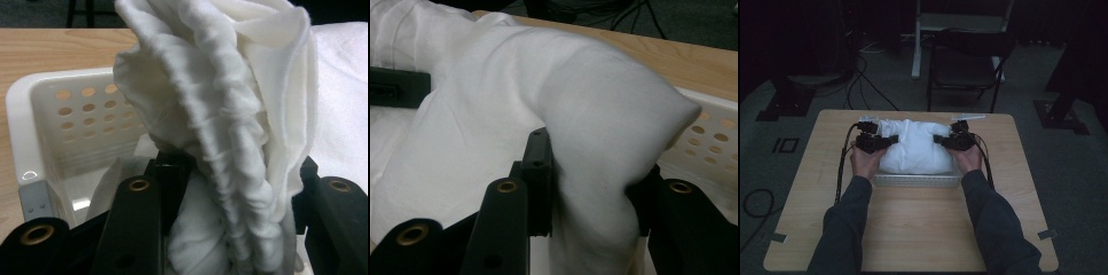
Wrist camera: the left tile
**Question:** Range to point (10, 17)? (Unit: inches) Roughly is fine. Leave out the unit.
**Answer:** 43

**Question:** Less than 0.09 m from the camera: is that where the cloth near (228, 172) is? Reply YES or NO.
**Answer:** YES

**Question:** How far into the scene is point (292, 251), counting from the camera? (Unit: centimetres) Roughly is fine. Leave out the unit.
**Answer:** 7

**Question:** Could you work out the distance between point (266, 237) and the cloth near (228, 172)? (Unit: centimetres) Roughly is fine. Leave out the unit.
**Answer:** 2

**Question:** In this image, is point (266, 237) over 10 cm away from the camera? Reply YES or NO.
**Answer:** NO

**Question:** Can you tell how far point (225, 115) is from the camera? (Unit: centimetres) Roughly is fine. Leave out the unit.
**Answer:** 6

